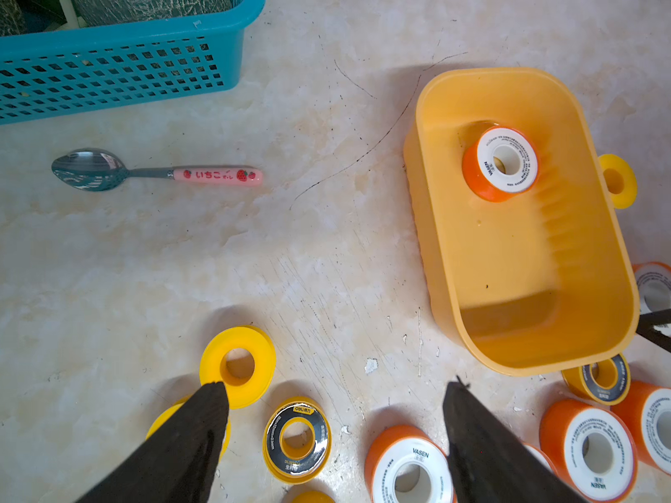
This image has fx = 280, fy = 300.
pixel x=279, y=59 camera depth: 294 mm
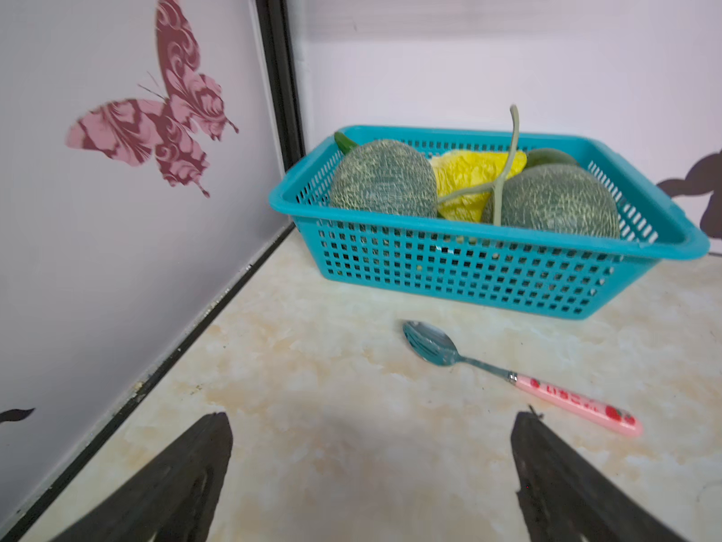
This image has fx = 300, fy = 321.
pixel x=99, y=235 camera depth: 252 mm
